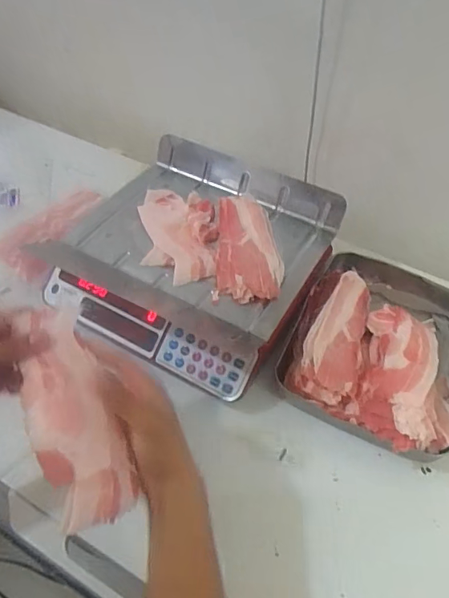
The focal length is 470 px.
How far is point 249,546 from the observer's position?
1.758 feet

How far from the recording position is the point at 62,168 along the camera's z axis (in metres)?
0.995

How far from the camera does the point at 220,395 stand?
625mm

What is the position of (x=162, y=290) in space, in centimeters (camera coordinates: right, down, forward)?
(-8.5, -1.2, 64.1)

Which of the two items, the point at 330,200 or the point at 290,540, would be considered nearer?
the point at 290,540

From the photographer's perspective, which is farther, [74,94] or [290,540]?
[74,94]

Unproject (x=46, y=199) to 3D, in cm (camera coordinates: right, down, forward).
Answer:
(-35.4, -19.9, 93.4)

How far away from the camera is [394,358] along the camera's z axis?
0.624 m

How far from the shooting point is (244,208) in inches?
28.68

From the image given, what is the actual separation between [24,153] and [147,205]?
1.455 ft

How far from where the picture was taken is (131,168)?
99.4 centimetres

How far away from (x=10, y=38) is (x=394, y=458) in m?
1.070

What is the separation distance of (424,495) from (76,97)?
3.322 ft

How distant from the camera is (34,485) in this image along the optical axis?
570 millimetres

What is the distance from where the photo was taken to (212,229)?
2.336 ft

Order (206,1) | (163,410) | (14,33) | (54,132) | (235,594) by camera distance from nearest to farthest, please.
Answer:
1. (163,410)
2. (235,594)
3. (206,1)
4. (14,33)
5. (54,132)

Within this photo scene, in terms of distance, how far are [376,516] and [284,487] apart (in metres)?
0.114

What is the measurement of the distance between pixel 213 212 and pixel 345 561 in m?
0.502

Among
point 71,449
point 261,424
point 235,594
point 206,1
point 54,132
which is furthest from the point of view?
point 54,132

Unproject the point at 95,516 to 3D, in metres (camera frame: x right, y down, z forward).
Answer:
(-0.106, 0.179, 0.385)

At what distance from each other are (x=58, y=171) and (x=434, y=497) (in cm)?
90.4

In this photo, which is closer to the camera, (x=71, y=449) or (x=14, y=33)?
(x=71, y=449)

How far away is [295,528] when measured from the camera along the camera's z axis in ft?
1.815
